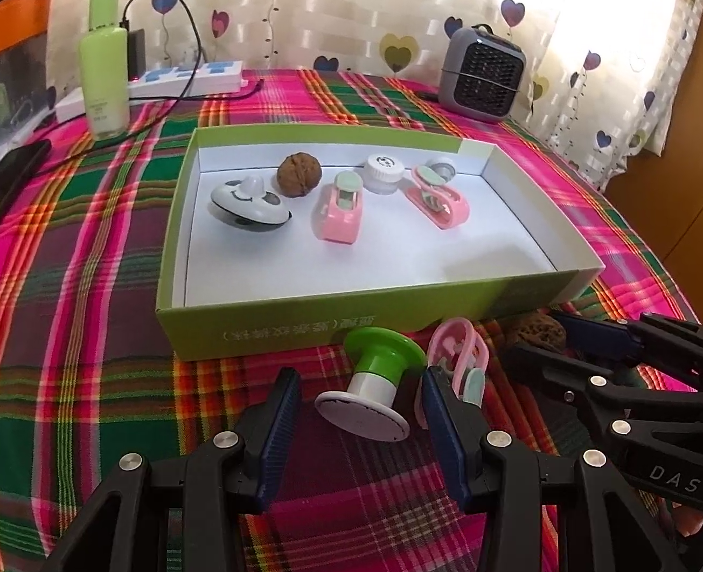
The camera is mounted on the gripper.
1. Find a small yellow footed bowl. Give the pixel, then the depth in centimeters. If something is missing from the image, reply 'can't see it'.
can't see it
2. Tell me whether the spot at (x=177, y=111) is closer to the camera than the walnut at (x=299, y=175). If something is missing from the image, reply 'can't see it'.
No.
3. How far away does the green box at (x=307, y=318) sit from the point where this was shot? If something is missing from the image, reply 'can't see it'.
Approximately 11.9 cm.
